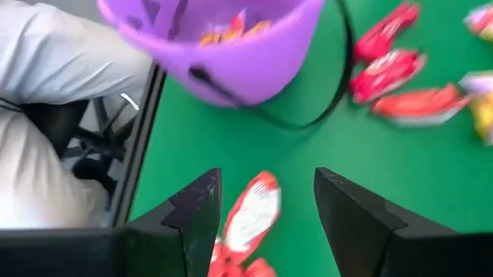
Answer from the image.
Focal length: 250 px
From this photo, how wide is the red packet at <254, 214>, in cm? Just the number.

3.8

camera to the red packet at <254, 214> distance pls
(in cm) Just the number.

23.0

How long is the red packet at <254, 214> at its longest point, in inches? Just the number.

3.2

